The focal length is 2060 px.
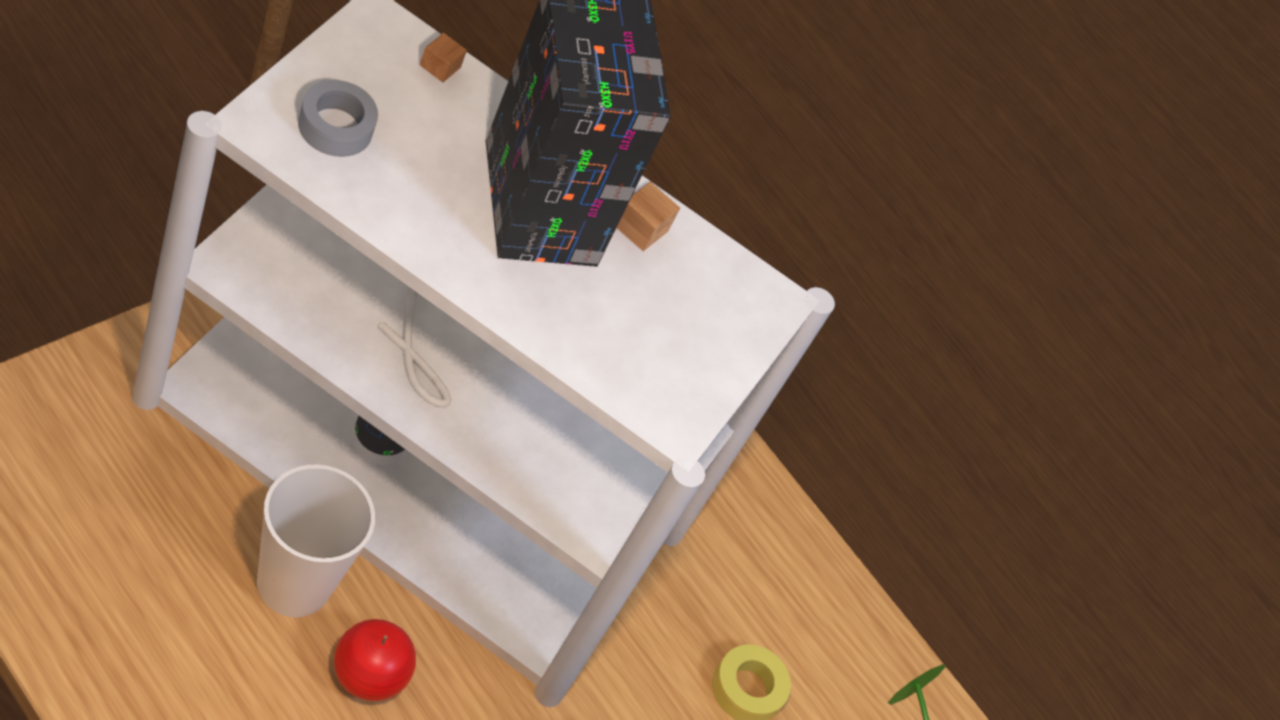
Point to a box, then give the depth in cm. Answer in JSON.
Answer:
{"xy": [575, 129], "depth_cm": 125.0}

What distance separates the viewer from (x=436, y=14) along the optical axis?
9.421ft

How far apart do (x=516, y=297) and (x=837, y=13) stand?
1.893 m

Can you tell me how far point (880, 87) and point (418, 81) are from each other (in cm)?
173.9

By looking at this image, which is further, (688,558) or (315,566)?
(688,558)

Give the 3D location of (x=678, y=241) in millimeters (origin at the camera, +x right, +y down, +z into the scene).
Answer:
(26, -81, 1408)

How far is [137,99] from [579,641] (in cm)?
140.7

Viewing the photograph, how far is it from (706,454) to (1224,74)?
2.093m

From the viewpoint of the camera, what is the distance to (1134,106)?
10.559 feet

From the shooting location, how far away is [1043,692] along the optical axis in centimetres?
254.5

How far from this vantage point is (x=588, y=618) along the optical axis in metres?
1.450

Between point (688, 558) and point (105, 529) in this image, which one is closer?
point (105, 529)

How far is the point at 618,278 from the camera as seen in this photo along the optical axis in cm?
137.4

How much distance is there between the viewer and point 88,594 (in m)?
1.495

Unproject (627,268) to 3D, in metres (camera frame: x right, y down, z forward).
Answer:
(-0.008, -0.061, 1.381)

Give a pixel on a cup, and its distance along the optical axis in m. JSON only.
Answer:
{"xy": [312, 528], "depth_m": 1.538}

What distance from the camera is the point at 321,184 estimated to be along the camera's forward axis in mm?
1342

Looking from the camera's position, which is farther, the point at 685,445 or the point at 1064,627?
the point at 1064,627

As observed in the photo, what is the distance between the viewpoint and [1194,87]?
3.289 m
